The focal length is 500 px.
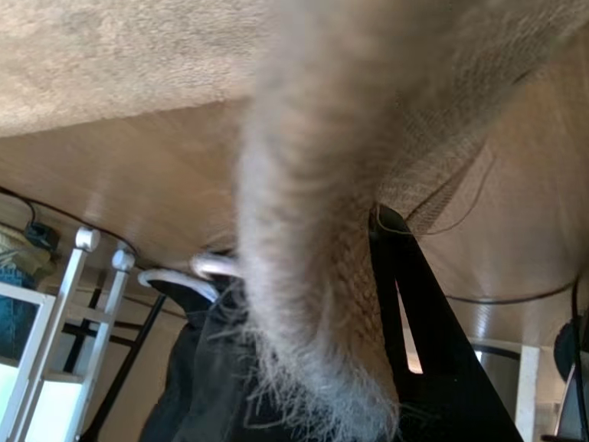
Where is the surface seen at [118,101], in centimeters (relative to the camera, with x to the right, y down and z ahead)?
(-15.9, -10.7, 45.6)

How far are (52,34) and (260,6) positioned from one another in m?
0.178

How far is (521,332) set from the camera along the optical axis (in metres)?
1.019

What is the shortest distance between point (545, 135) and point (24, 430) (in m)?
0.941

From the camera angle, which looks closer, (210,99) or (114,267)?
(210,99)

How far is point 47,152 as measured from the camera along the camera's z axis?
640 millimetres

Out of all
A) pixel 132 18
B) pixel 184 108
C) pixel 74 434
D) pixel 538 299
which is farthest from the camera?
pixel 74 434

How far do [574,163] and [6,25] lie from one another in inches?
18.17

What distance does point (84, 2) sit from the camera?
340 mm

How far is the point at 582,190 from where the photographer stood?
1.457ft

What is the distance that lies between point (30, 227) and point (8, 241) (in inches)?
6.80

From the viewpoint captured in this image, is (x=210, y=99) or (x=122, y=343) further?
(x=122, y=343)

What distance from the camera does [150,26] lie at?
13.69 inches

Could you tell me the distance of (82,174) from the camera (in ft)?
2.277

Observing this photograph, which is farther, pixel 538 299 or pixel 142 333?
pixel 142 333

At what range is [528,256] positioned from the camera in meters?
0.614

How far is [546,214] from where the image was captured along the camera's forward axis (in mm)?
499

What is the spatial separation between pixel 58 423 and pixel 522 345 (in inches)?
41.00

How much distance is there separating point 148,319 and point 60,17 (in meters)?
1.446

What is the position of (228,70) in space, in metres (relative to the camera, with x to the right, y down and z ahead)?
(-0.049, -0.112, 0.376)

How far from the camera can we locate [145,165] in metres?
0.613

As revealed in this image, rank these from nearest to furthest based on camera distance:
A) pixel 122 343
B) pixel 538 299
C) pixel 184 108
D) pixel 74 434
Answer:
pixel 184 108, pixel 538 299, pixel 74 434, pixel 122 343

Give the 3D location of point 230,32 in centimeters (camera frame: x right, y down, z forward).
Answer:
(-4.3, -12.4, 33.6)
